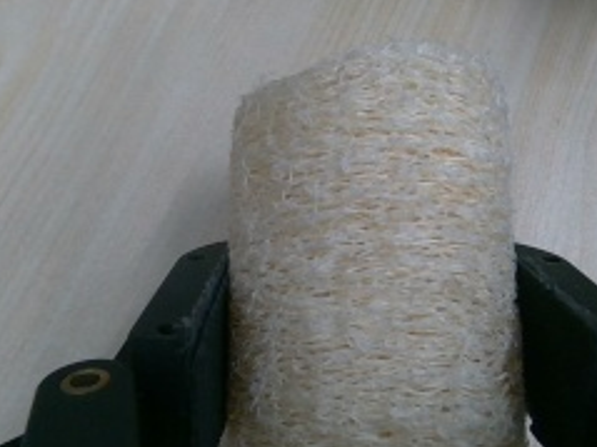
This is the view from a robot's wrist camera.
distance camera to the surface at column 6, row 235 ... 12.6 cm
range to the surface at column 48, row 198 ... 12.9 cm
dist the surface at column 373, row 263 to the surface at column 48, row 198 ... 9.4 cm
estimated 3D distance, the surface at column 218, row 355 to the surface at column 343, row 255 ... 2.5 cm
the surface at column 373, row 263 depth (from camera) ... 6.4 cm
